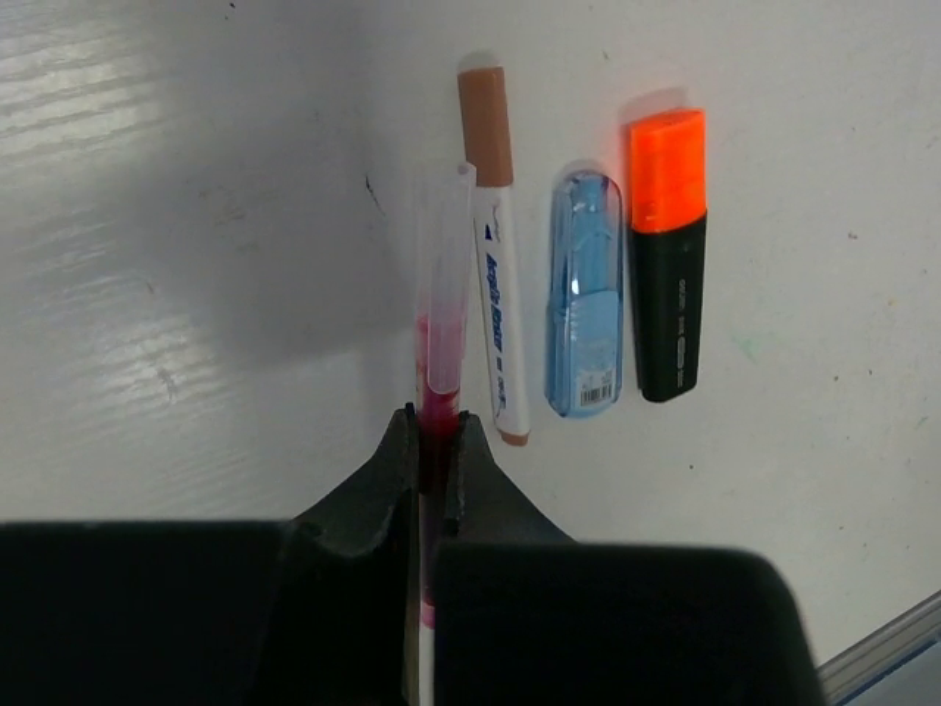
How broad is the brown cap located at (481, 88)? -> 0.5 inches
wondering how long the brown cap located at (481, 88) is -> 1.2 inches
